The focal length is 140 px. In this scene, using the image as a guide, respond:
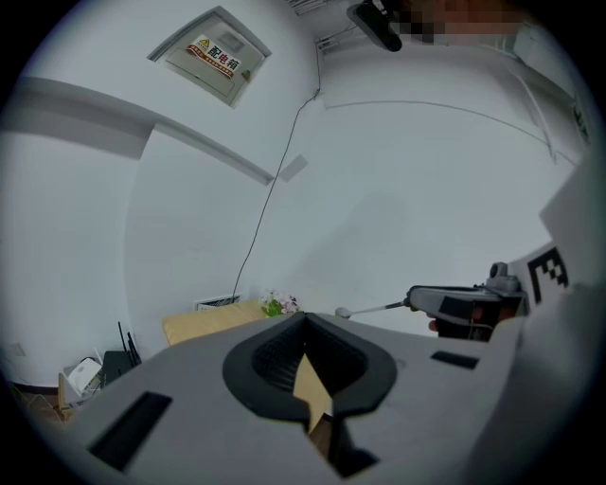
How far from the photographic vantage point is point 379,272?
1.997 feet

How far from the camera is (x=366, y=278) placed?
2.083 feet

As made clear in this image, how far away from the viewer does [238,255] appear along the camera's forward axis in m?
0.825

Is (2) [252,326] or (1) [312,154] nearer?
(2) [252,326]

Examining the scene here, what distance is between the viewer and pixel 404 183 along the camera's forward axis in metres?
0.574

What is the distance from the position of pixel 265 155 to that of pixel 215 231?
0.504 metres

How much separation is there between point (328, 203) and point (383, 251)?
1.273ft

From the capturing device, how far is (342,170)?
2.444 ft

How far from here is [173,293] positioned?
1.747 ft

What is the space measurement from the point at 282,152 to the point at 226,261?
0.762 m

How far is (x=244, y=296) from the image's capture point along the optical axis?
3.055ft

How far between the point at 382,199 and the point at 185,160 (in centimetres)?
91.2

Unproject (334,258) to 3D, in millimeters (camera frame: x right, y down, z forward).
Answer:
(166, 83, 727)

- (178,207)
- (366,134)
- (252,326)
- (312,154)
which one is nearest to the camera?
(252,326)

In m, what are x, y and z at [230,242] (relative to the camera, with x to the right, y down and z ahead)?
(-0.410, 0.005, 0.761)

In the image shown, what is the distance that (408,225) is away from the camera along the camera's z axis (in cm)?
55.8

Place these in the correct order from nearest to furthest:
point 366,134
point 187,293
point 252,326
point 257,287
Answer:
1. point 252,326
2. point 187,293
3. point 366,134
4. point 257,287

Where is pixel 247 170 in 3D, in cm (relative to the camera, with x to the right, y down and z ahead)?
(-31.1, -40.3, 73.0)

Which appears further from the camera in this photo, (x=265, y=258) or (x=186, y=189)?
(x=265, y=258)

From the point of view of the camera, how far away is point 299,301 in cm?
81.0

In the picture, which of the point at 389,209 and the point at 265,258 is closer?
the point at 389,209

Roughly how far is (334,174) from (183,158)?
29.89 inches

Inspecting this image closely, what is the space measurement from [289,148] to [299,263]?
73.3 cm
